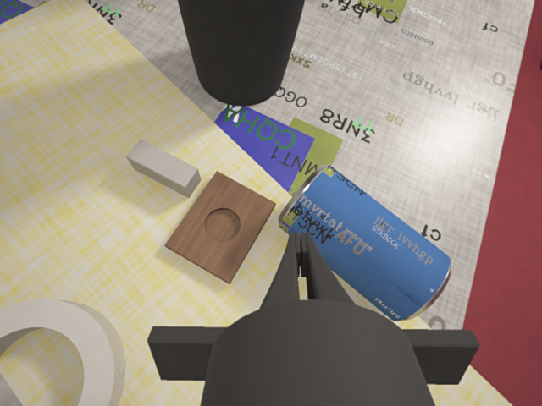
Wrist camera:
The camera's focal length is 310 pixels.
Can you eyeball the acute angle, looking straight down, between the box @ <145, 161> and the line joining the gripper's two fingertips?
26 deg
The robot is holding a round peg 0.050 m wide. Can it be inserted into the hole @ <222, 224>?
no
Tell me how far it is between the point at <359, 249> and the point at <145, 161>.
0.188 m
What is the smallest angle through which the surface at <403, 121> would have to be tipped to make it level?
0 deg
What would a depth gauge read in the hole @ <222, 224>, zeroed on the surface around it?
0.005 m
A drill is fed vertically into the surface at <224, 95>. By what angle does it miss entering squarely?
85 deg
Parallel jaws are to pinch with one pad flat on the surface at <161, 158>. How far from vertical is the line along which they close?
0 deg
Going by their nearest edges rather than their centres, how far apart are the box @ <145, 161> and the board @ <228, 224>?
0.009 m
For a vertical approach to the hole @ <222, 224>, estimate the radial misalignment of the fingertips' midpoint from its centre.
0.061 m
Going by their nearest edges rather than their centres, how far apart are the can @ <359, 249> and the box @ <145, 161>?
0.081 m
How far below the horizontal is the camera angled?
69 deg
